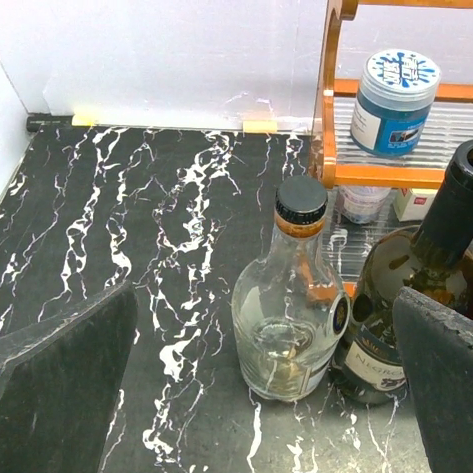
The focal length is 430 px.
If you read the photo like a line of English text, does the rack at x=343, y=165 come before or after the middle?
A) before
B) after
B
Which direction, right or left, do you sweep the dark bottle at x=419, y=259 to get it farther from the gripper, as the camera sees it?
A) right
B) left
A
